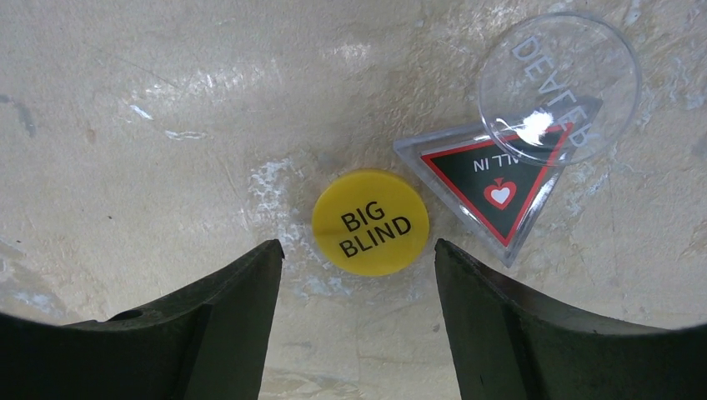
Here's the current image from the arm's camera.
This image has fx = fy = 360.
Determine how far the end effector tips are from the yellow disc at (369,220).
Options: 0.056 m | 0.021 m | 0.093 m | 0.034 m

0.021 m

